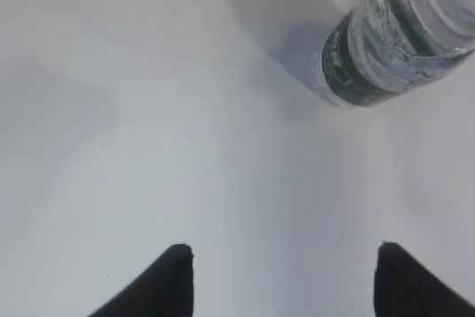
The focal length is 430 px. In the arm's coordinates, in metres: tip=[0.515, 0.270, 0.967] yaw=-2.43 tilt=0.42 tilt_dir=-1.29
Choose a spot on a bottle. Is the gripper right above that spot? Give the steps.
Bottle: pixel (429, 14)
Where the gripper would land: (233, 209)
Offset right in the picture ≈ 0.069 m
Offset up in the picture ≈ 0.092 m
Picture right, in the arm's axes = (cos(yaw), sin(yaw)) = (cos(-2.43), sin(-2.43)) = (-0.757, -0.653)
Picture up, in the arm's axes = (-sin(yaw), cos(yaw)) = (0.653, -0.757)
Move = offset right × picture right + offset up × picture up = 0.069 × (-0.757, -0.653) + 0.092 × (0.653, -0.757) = (0.008, -0.115) m
Goal = tip + move = (0.515, 0.270) + (0.008, -0.115) = (0.523, 0.155) m
Length of the move = √(0.008² + (-0.115)²) = 0.115 m
Lined up (within 0.02 m)? 0.115 ≥ 0.02, so no
